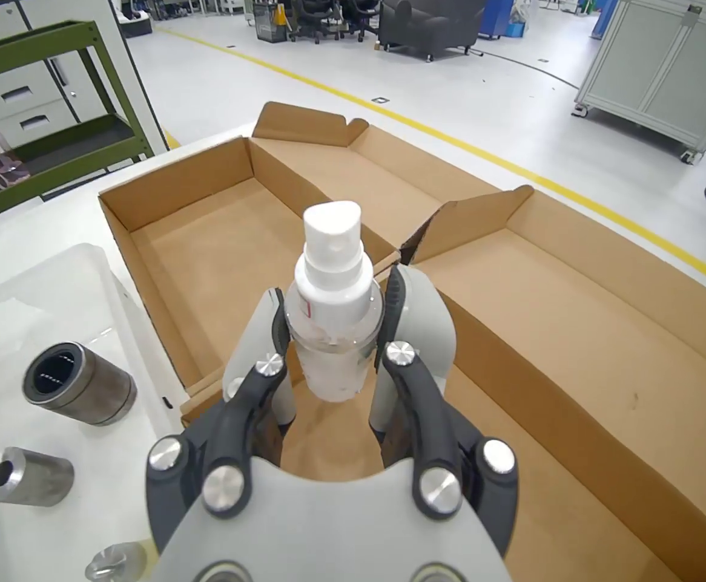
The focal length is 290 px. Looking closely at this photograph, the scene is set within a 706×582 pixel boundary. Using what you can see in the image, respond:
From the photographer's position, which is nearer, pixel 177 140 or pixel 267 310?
pixel 267 310

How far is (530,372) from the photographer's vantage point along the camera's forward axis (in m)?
0.21

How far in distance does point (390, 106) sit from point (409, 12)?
144.8cm

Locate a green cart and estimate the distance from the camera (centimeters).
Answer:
(59, 137), 93.6 centimeters

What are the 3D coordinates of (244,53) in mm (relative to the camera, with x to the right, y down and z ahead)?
(-1199, -2626, 3024)

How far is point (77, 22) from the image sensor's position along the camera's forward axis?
69.0cm

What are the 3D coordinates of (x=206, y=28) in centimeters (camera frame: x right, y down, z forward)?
(-215.8, -385.7, 392.1)

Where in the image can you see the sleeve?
(26, 475)

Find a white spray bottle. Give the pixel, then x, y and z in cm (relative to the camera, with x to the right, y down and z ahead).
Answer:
(333, 268), at (-0.6, -0.7, 8.6)

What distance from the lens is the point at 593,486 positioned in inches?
8.09

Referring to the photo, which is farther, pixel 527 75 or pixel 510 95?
pixel 527 75

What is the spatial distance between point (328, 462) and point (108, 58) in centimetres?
114.5

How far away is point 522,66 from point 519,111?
1.25 metres

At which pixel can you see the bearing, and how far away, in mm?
(80,383), 201 mm

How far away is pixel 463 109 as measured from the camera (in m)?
2.07

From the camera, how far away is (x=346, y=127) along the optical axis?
507 millimetres

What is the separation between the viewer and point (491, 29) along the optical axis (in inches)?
132.69

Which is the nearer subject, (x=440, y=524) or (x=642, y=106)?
(x=440, y=524)

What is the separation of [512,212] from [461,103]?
2308mm

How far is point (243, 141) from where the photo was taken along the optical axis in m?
0.41

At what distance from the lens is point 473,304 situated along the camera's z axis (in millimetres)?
239
